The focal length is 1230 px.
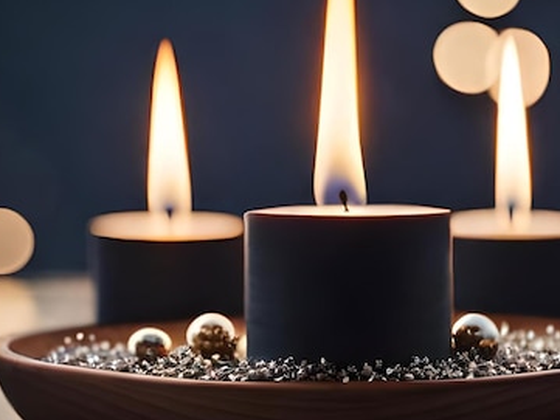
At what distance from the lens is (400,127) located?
1903 mm

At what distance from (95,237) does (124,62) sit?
1073 mm

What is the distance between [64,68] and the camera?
1893 mm

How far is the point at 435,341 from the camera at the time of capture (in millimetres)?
593

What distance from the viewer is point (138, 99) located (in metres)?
1.90

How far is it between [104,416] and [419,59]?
143cm

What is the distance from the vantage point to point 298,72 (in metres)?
1.88

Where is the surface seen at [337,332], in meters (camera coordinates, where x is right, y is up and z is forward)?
(0.03, -0.06, 0.57)

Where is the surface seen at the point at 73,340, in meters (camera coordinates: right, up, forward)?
(-0.12, -0.08, 0.71)

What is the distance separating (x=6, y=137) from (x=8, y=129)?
13mm

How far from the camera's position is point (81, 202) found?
195cm

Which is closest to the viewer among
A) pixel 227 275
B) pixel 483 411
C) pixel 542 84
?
pixel 483 411

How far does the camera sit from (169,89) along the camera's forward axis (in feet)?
3.22

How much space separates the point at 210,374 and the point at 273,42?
1342 mm

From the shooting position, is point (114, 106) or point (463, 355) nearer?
point (463, 355)

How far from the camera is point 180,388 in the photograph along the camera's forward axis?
1.66 ft

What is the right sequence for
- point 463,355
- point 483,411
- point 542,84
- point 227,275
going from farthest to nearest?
point 542,84 > point 227,275 > point 463,355 > point 483,411

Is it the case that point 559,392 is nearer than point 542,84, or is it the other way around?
point 559,392

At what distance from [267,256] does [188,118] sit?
135cm

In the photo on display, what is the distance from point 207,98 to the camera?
6.24ft

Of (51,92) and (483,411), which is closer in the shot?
(483,411)

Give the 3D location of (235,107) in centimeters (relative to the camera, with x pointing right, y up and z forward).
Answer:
(-7, 16, 189)

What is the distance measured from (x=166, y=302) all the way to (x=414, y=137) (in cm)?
114
